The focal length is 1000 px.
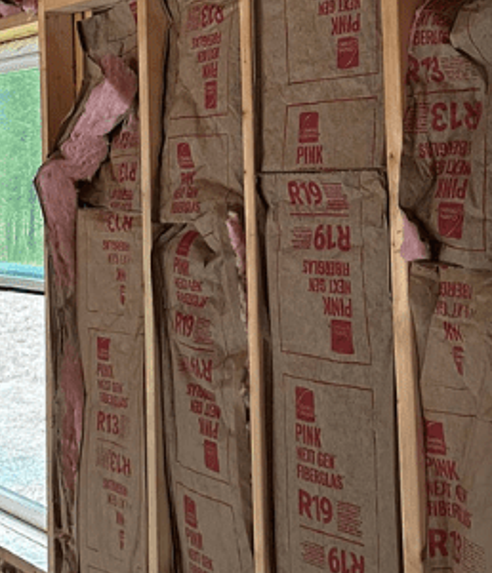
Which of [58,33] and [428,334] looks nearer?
[428,334]

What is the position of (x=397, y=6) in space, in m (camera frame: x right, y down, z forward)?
(0.28, -0.52, 1.84)

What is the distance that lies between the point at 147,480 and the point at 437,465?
3.02 feet

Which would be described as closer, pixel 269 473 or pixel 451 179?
pixel 451 179

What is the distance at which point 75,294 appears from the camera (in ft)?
9.37

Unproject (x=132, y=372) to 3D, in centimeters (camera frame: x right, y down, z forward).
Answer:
(-30, 22, 264)

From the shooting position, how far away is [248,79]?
7.13 feet

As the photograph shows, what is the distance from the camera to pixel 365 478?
201cm

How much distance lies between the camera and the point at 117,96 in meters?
2.61

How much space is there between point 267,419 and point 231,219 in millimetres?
452

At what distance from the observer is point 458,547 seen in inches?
72.9

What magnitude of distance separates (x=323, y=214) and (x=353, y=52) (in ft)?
1.09

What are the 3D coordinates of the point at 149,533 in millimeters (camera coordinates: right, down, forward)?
(-241, 618, 2556)

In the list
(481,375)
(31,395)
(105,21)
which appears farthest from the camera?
(31,395)

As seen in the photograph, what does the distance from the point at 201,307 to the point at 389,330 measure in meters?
0.61

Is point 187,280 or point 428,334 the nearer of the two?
point 428,334

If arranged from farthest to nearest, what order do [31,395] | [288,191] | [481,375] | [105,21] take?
[31,395] → [105,21] → [288,191] → [481,375]

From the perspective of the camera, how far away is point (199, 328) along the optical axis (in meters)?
2.43

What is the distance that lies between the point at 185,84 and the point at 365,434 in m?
0.97

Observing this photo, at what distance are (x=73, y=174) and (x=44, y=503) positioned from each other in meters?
1.21

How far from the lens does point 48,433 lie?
2927 millimetres

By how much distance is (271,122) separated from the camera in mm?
2174

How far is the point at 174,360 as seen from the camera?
2.51m
